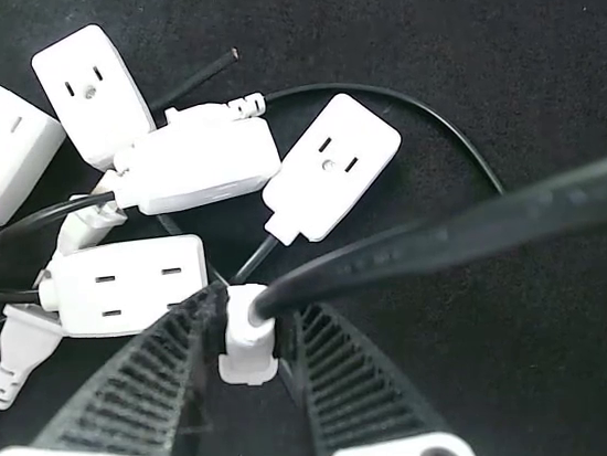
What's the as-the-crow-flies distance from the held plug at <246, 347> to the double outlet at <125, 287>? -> 72 millimetres
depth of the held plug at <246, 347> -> 116 millimetres
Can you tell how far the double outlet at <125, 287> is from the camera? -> 170 millimetres
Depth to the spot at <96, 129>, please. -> 182 millimetres
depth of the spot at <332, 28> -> 213 millimetres
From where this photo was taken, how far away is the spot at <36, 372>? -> 183 millimetres
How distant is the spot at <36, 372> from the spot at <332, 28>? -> 179 millimetres
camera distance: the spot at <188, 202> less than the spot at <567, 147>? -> yes
